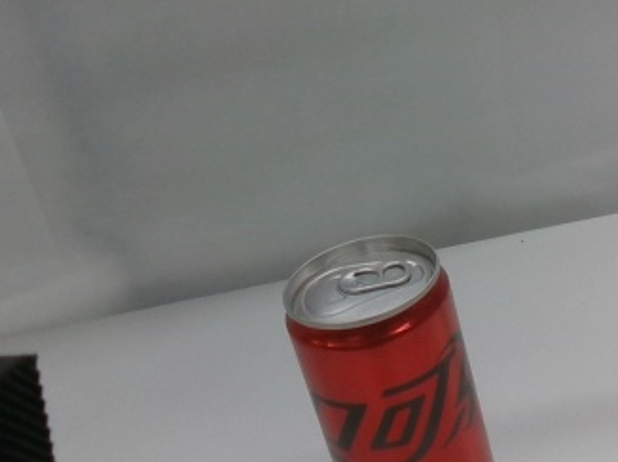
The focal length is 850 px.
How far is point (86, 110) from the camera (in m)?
0.58
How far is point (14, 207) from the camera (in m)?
0.61
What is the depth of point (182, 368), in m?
0.55
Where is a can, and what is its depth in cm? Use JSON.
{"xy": [395, 392], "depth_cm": 26.2}
